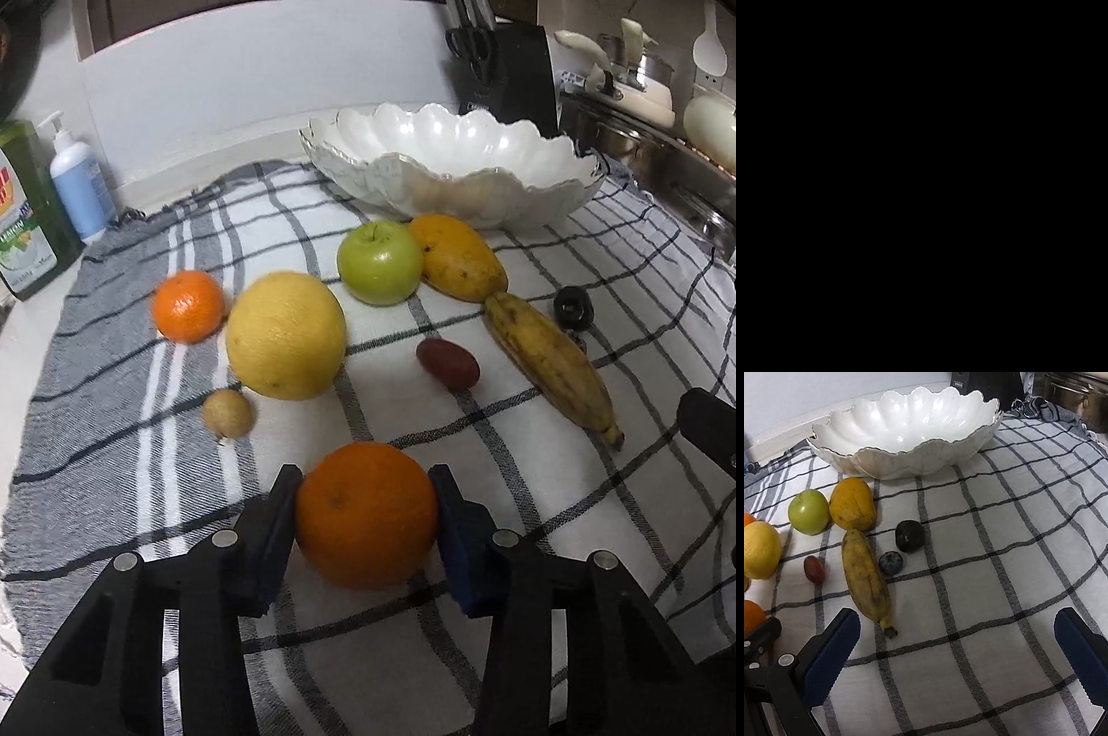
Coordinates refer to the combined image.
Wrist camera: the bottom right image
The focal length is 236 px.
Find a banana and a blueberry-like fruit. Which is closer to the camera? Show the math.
Banana: pixel (867, 580), depth ≈ 16.4 cm
Blueberry-like fruit: pixel (891, 563), depth ≈ 18.8 cm
Depths: 16.4 < 18.8
Answer: banana
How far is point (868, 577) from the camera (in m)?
0.17
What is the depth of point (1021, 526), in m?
0.23
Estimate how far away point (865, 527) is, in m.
0.22
